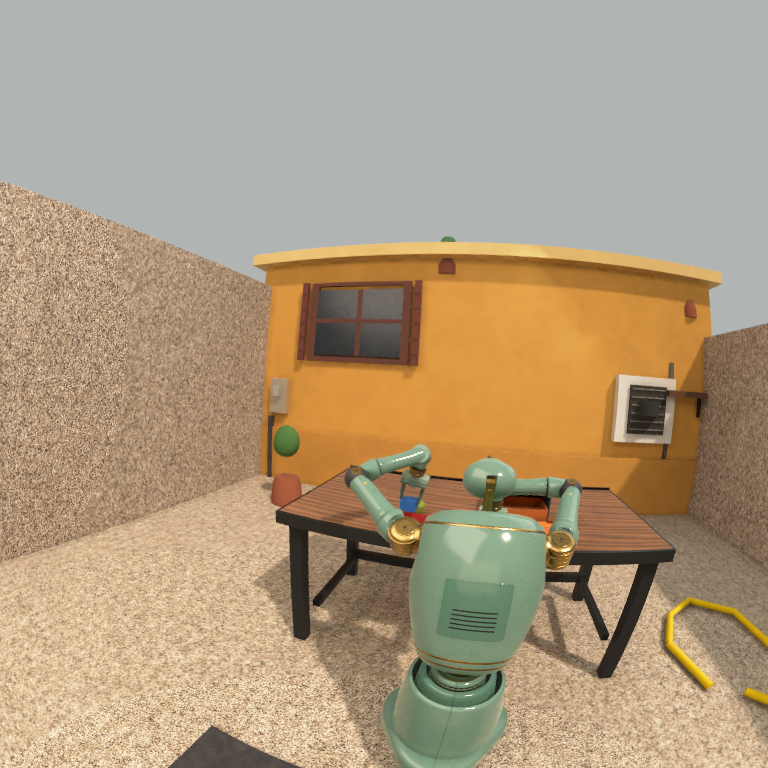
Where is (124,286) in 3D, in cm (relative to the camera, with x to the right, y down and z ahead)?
(-220.1, -82.7, 235.1)

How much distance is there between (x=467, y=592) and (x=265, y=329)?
14.350 feet

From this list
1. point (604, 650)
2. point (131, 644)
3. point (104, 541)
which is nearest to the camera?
point (131, 644)

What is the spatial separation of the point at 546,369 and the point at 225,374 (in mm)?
3653

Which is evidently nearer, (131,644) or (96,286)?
(131,644)

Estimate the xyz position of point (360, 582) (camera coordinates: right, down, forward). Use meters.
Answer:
(-0.165, 1.390, 2.202)

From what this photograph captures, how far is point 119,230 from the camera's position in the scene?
7.150 ft

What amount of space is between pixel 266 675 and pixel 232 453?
10.241ft

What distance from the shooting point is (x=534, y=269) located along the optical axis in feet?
12.043

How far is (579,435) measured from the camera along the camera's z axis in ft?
11.598

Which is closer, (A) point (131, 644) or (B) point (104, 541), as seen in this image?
(A) point (131, 644)

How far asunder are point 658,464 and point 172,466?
5.357m

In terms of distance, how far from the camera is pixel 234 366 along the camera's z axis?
13.014ft

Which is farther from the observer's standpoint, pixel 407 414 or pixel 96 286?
pixel 407 414

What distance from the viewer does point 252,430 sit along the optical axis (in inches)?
172.87

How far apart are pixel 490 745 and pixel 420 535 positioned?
33.08 inches

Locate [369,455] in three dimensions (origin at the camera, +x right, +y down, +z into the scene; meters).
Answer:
(-0.173, 0.855, 4.159)

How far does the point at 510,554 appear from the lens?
0.775 m

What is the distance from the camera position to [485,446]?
12.570 ft

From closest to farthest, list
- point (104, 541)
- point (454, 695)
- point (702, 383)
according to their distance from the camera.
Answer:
point (454, 695) → point (104, 541) → point (702, 383)

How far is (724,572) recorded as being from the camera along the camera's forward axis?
65.42 inches

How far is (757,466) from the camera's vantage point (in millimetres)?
1909

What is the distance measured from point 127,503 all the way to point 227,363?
1962mm
